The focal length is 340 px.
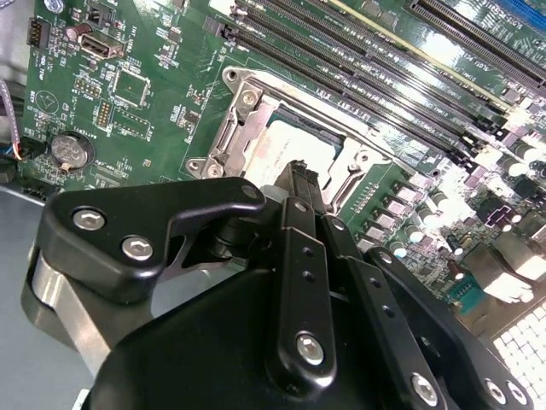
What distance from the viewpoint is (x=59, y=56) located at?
0.169 meters

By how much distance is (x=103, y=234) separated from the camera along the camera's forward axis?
0.072 meters

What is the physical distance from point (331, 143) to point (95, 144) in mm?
133

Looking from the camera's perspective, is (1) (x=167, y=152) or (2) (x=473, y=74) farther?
(1) (x=167, y=152)

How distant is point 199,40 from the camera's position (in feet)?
0.532

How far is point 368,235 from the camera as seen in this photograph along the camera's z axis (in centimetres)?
20.8

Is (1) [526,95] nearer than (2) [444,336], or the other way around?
(2) [444,336]

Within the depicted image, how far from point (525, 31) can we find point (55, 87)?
234mm

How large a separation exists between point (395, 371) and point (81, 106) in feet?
0.629

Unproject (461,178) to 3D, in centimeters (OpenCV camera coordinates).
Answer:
(10.9, -1.4, 19.4)

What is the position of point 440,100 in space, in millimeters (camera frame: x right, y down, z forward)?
(85, -51, 169)

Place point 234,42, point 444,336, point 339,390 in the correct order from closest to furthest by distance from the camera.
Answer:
point 339,390 < point 444,336 < point 234,42

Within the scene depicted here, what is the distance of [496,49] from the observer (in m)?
0.154

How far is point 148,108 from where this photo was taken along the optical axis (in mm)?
181

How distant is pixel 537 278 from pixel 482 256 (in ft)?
0.096

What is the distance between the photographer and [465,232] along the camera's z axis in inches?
8.41

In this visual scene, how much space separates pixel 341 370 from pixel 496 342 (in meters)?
0.190

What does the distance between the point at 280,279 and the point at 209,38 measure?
130mm

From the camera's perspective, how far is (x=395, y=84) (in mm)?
167

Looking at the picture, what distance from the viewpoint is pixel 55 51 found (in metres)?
0.168

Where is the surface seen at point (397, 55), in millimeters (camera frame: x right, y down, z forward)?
(60, -70, 160)

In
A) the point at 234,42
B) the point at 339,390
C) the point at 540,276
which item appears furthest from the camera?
the point at 540,276

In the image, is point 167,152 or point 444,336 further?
point 167,152
